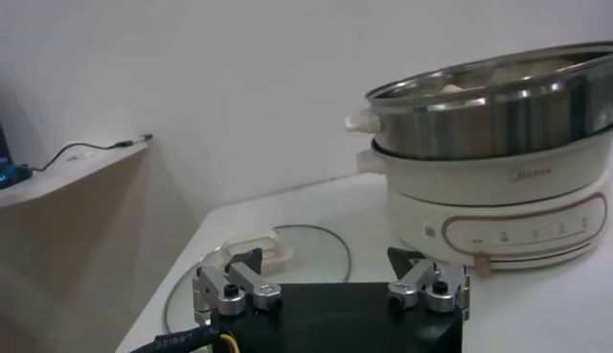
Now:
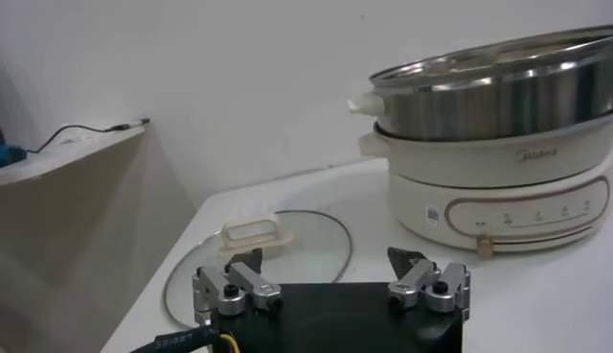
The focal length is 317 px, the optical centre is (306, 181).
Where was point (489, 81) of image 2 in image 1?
[484, 101]
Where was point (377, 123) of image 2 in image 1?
[375, 139]
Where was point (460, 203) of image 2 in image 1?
[457, 221]
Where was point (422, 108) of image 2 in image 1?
[418, 128]
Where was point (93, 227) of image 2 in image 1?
[96, 242]
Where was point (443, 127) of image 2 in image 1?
[439, 146]
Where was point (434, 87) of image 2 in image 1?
[429, 107]
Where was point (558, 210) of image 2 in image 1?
[556, 228]
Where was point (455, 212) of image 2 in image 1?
[452, 229]
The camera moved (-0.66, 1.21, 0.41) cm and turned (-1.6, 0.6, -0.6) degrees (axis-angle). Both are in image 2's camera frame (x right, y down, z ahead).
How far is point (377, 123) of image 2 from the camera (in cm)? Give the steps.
Match in image 1: (375, 139)
Lens distortion: small
With the camera's turn undone = (375, 139) rotated by (1.6, -0.6, 0.6) degrees = (372, 131)
Parallax in y = 131 - 123 = 8 px, too small to triangulate
Depth ≈ 45.8 cm
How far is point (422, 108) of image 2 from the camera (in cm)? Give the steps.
Match in image 1: (418, 128)
Lens distortion: small
With the camera's turn undone = (418, 128) rotated by (1.6, -0.6, 0.6) degrees = (415, 120)
Parallax in y = 120 - 108 = 12 px
Pixels from centre = 120 - 181 = -61 px
Depth = (focal length · move down - pixels from centre · move ahead) / parallax = (317 · 1.21 - (-61) · 0.41) / 12 = (383.57 - (-25.01)) / 12 = 408.58 / 12 = 34.0 cm
